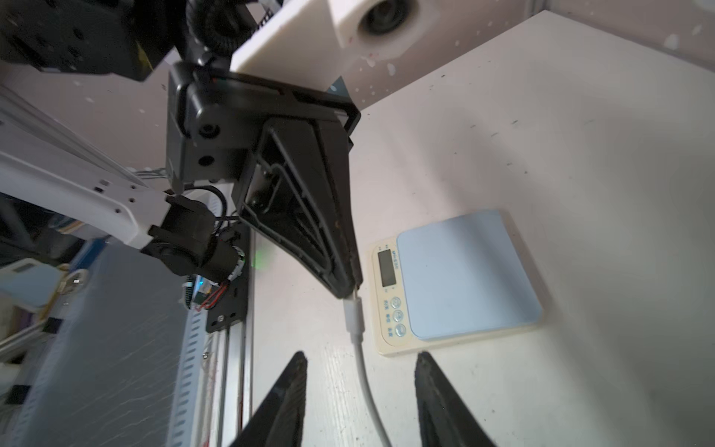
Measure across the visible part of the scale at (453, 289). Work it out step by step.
True size ≈ 16.6 cm
Opposite edges: (373, 298), (521, 265)
Apparent size = √((521 − 373)² + (298 − 265)²) = 152 px
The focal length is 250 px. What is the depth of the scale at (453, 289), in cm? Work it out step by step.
Depth = focal length × true size / apparent size = 250 × 16.6 / 152 = 27.3 cm
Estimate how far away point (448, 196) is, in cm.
37.1
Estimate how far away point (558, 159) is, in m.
0.339
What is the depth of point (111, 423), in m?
0.382
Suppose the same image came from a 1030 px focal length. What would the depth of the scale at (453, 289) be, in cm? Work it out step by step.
Depth = focal length × true size / apparent size = 1030 × 16.6 / 152 = 112.5 cm
